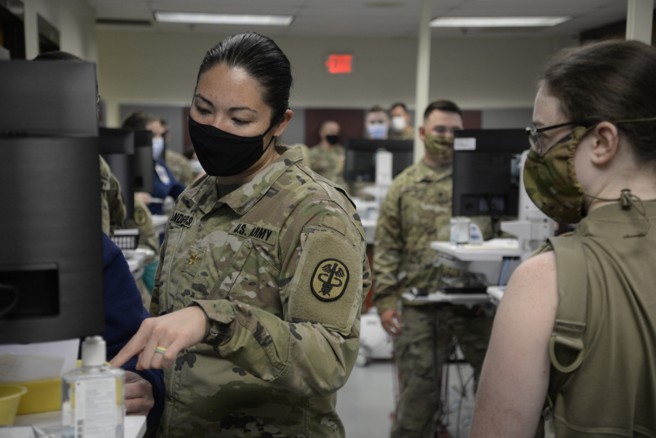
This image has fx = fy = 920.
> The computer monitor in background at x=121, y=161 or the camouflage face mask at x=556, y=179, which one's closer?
Going with the camouflage face mask.
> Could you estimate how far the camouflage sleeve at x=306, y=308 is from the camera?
Approximately 1.69 m.
